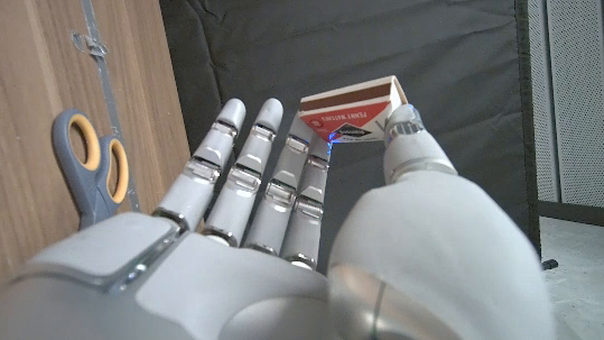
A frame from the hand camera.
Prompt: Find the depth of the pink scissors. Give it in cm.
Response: not in the image

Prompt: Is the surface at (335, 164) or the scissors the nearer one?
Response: the scissors

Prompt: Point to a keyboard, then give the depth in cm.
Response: not found

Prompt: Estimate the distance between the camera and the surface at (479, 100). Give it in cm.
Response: 66.6 cm

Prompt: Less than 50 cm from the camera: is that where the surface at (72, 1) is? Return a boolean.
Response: true

